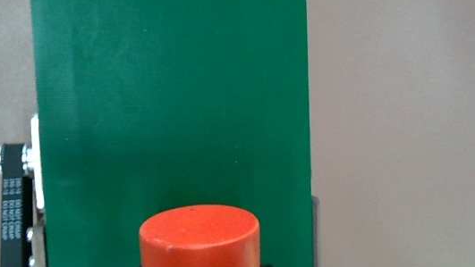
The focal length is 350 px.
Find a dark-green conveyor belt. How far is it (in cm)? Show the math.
Location: (163, 68)
Edges: (41, 130), (310, 122)
Span in pixels = √((310 − 41)² + (130 − 122)²) = 269 px
Physical span ≈ 14.7 cm
Depth = focal length × physical span / span in pixels = 350 × 14.7 / 269 = 19.1 cm
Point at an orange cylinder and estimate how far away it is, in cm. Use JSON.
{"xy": [199, 260], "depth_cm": 11.4}
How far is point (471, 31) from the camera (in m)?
0.340
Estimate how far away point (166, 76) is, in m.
0.186
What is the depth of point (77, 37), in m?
0.172
